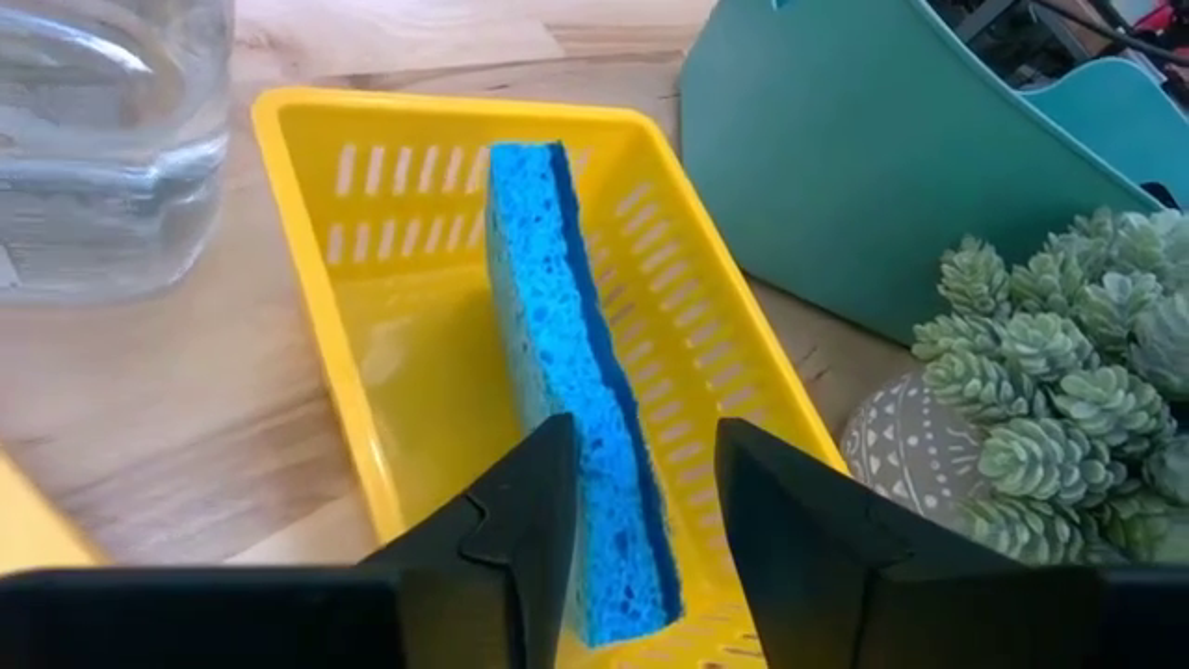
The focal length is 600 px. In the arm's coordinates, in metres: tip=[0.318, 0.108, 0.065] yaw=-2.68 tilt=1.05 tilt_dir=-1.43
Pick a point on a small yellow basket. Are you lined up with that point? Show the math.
Small yellow basket: at (374, 155)
Spot straight below the gripper: (643, 452)
Offset right in the picture: about -0.061 m
Offset up in the picture: about 0.071 m
Picture right, in the arm's axes = (cos(yaw), sin(yaw)) = (cos(-2.68), sin(-2.68)) = (-0.895, -0.445)
Picture up, in the arm's axes = (-sin(yaw), cos(yaw)) = (0.445, -0.895)
Move = offset right * picture right + offset up * picture up = -0.061 * (-0.895, -0.445) + 0.071 * (0.445, -0.895) = (0.086, -0.036) m
Goal = tip + move = (0.318, 0.108) + (0.086, -0.036) = (0.404, 0.072) m
Distance to move = sqrt(0.086^2 + (-0.036)^2) = 0.093 m
Lined up (within 0.02 m)? 0.093 >= 0.02, so no
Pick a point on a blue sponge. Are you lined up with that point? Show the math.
Blue sponge: at (567, 372)
Spot straight below the gripper: (643, 452)
Offset right in the picture: about -0.016 m
Offset up in the picture: about 0.013 m
Picture right, in the arm's axes = (cos(yaw), sin(yaw)) = (cos(-2.68), sin(-2.68)) = (-0.895, -0.445)
Picture up, in the arm's axes = (-sin(yaw), cos(yaw)) = (0.445, -0.895)
Move = offset right * picture right + offset up * picture up = -0.016 * (-0.895, -0.445) + 0.013 * (0.445, -0.895) = (0.020, -0.005) m
Goal = tip + move = (0.318, 0.108) + (0.020, -0.005) = (0.338, 0.103) m
Distance to move = sqrt(0.020^2 + (-0.005)^2) = 0.021 m
Lined up (within 0.02 m)? 0.021 >= 0.02, so no
